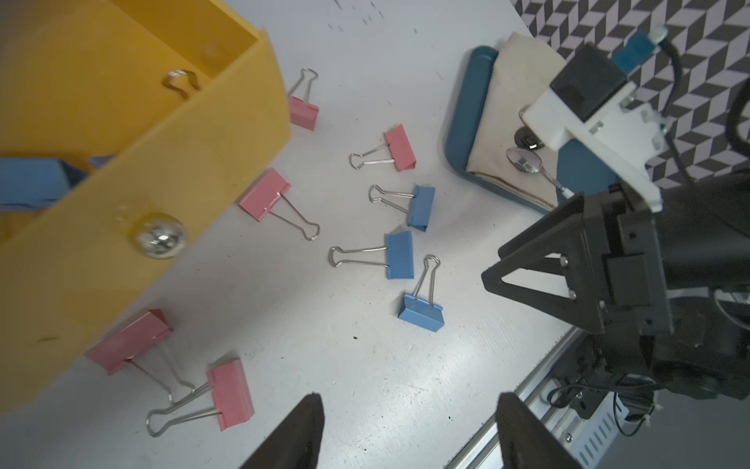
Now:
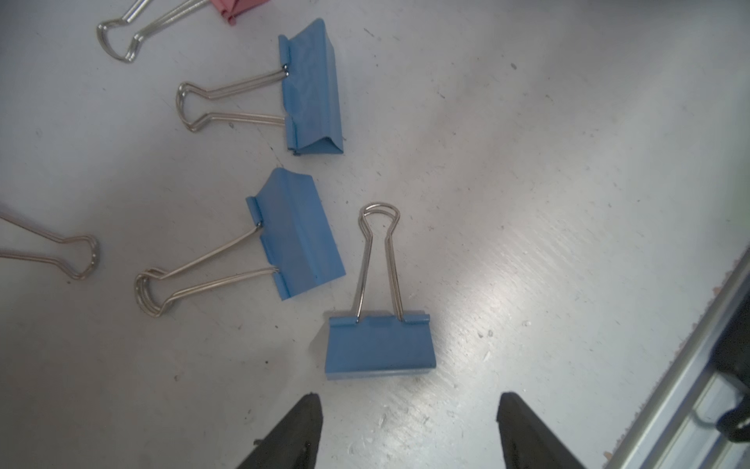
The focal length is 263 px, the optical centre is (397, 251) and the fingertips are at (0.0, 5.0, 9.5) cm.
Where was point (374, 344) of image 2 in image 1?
[420, 309]
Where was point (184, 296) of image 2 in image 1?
[346, 264]
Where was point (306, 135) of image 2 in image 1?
[415, 221]
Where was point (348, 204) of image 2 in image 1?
[421, 251]
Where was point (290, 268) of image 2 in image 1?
[393, 267]
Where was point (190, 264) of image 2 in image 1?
[353, 250]
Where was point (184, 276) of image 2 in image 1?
[348, 254]
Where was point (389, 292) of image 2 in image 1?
[428, 292]
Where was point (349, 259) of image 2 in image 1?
[416, 273]
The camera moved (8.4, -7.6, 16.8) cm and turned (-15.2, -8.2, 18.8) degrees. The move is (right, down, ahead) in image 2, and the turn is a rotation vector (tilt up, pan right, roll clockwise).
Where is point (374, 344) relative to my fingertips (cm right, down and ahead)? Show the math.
In image 1: (420, 309)
Lens distortion: small
With the camera's turn undone = (420, 309) rotated by (15.2, 8.2, -18.8) degrees = (464, 223)
Parallax in y = 223 - 344 = -121 px
Pixels from centre = 223 - 251 = -28 px
Depth = (focal length * move down - pixels from centre * move ahead) / parallax = (263 * (-7.6) - (-28) * 16.8) / (-121) = (-1998.8 - (-470.4)) / (-121) = -1528.4 / (-121) = 12.6 cm
Right of the camera: about -1.1 cm
Down from the camera: about 4.2 cm
From the fingertips = (right, down, depth) - fingertips = (-1.1, 4.2, 12.6) - (0.0, 5.0, 9.5) = (-1.1, -0.8, 3.1) cm
If I closed now, would that point be between the fingertips? no
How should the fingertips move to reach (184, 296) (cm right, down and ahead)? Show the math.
In image 1: (346, 264)
Lens distortion: small
With the camera's turn undone = (346, 264) rotated by (15.2, 8.2, -18.8) degrees = (379, 205)
Parallax in x = 379 - 184 = 195 px
Pixels from centre = 379 - 397 = -18 px
Depth = (focal length * move right - pixels from centre * move ahead) / parallax = (263 * 8.4 - (-18) * 16.8) / 195 = (2209.2 - (-302.4)) / 195 = 2511.6 / 195 = 12.9 cm
Right of the camera = (x - centre x) * depth / focal length = (184 - 397) * 12.9 / 263 = -10.4 cm
Down from the camera = (y - centre y) * depth / focal length = (296 - 251) * 12.9 / 263 = 2.2 cm
From the fingertips = (right, down, depth) - fingertips = (-10.4, 2.2, 12.9) - (0.0, 5.0, 9.5) = (-10.4, -2.8, 3.4) cm
If I closed now, would that point be between the fingertips? no
